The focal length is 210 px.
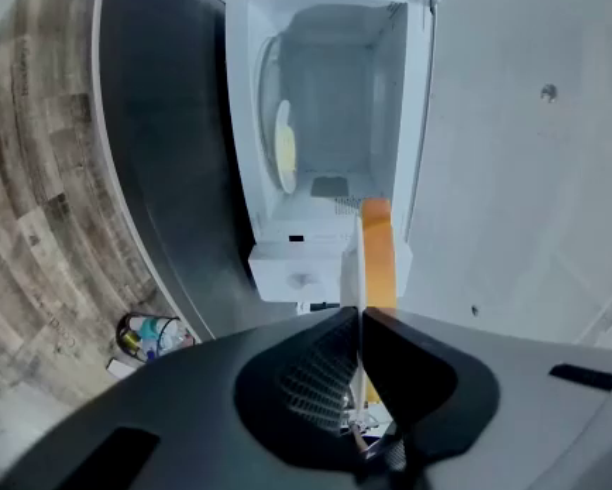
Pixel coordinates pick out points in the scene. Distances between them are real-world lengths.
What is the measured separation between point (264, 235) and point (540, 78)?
11.239ft

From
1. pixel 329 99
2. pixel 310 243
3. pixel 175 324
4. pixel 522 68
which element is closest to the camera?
pixel 310 243

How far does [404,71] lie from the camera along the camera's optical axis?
17.0cm

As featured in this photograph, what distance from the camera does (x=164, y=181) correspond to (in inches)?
6.95

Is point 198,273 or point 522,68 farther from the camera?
point 522,68

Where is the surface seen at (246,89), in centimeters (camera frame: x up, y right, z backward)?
(17.2, -7.7, -20.8)

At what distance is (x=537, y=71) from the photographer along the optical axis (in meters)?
1.05

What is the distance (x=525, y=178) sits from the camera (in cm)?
181.6

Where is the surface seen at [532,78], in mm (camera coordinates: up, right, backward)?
(1982, 2698, -1167)

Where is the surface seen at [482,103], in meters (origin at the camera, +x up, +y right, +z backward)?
(2.199, 2.741, -2.158)

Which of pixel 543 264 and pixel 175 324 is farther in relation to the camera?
pixel 543 264

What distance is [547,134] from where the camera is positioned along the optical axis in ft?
4.19

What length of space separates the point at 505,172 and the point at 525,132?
69.6cm

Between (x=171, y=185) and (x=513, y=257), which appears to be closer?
(x=171, y=185)

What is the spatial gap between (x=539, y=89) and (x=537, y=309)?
294.6cm

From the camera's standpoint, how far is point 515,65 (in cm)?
131.7

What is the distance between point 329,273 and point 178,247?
198 mm

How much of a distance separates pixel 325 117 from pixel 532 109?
3178 mm

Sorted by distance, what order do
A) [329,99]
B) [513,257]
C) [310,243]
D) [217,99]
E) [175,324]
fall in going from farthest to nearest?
1. [513,257]
2. [175,324]
3. [329,99]
4. [310,243]
5. [217,99]

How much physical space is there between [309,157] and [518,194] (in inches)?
130.29

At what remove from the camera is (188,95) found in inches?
6.97

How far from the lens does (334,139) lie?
0.45m

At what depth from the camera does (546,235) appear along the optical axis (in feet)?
5.36
